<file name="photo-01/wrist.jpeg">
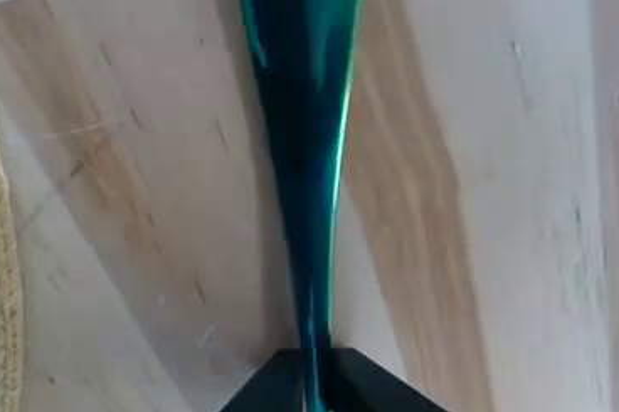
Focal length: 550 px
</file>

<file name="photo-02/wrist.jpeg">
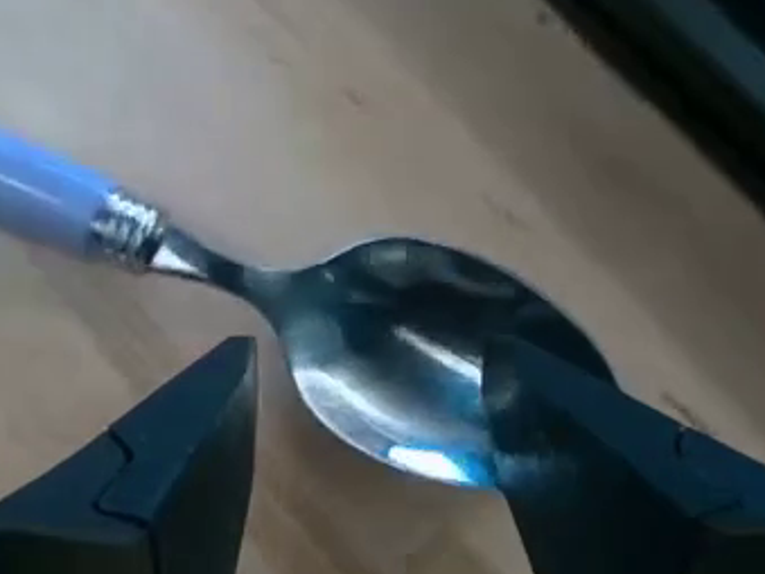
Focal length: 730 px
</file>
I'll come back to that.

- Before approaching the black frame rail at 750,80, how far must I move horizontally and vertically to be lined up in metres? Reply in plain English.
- 0.050 m to the right and 0.041 m up to line up with the black frame rail at 750,80.
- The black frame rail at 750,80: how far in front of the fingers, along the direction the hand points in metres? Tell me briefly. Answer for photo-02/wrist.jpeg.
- 0.007 m.
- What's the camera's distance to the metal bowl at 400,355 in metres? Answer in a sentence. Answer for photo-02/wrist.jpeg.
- I'd say 0.107 m.
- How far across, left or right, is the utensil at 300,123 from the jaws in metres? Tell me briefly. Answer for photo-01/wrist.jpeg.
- 0.006 m to the left, roughly.
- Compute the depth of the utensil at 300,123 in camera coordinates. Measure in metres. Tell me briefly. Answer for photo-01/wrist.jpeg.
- 0.083 m or so.
